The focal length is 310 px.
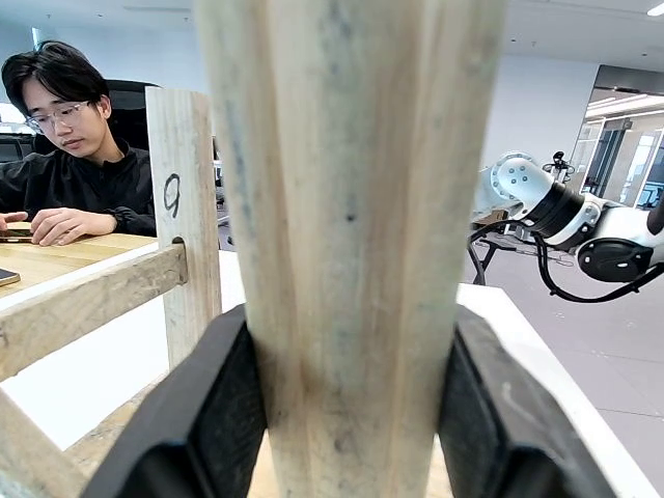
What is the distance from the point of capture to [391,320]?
64 millimetres

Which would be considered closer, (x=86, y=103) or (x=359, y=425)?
(x=359, y=425)

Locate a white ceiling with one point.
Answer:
(581, 21)

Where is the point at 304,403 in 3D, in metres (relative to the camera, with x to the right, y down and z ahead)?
(-0.009, 0.031, 0.075)

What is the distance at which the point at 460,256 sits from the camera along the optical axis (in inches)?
2.38

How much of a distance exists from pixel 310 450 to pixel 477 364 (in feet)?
0.157

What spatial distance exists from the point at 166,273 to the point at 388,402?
0.532 ft

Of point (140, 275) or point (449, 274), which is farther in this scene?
point (140, 275)

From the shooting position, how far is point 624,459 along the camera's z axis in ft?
0.829

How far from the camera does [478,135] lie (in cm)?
5.6

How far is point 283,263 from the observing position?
63 millimetres

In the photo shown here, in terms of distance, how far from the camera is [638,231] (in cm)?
31.5

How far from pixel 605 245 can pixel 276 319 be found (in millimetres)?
388

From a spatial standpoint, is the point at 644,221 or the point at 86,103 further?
the point at 86,103

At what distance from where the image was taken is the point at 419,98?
54mm

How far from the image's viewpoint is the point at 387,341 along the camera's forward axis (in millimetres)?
66

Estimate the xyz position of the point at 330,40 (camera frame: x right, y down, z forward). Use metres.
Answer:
(-0.002, -0.038, 0.051)

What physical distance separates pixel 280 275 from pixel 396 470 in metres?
0.058
